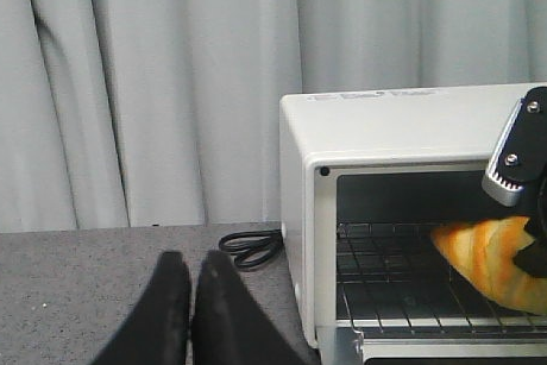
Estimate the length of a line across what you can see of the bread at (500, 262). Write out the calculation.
Actual span ≈ 6.1 cm
Opposite edges: (476, 287), (528, 235)
Span in pixels = √((528 - 476)² + (287 - 235)²) = 74 px
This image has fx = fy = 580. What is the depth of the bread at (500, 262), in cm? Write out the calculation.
Depth = focal length × actual span / span in pixels = 580 × 6.1 / 74 = 47.8 cm
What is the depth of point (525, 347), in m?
0.481
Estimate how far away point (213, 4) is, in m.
0.717
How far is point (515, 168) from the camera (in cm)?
33.3
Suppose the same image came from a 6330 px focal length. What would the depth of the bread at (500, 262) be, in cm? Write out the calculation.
Depth = focal length × actual span / span in pixels = 6330 × 6.1 / 74 = 521.8 cm
